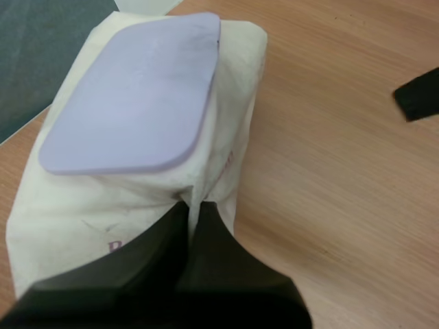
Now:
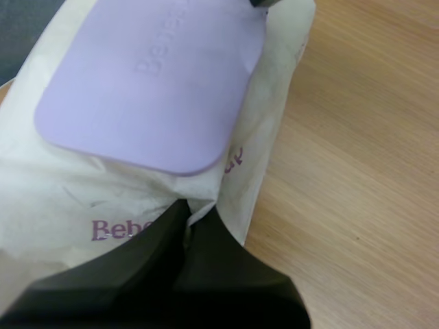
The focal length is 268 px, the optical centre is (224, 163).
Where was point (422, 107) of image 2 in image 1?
[383, 130]
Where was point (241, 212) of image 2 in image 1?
hidden
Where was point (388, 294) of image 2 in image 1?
[353, 302]
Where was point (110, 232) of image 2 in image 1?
hidden
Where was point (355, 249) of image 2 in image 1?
[323, 264]
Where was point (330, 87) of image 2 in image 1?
[299, 118]
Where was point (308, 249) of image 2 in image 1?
[281, 266]
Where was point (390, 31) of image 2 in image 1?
[353, 61]
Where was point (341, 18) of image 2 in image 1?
[308, 53]
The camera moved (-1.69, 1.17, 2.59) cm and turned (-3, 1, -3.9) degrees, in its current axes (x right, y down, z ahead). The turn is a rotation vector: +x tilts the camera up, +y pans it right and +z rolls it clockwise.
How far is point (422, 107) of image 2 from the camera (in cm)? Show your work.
In image 1: (383, 130)
Lens distortion: small
Corrected for the turn = (383, 130) rotated by (3, -1, 3.9) degrees = (380, 127)
Shift in x = 380 - 422 = -42 px
Pixels from centre = 380 - 224 = 156 px
Depth = (focal length × move right - pixels from centre × move ahead) / shift = (268 × (-1.69) - 156 × 2.59) / (-42) = (-452.92 - 404.04) / (-42) = -856.96 / (-42) = 20.4 cm
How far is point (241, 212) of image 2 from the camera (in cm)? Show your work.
In image 1: hidden, so can't triangulate
Estimated depth ≈ 15.5 cm
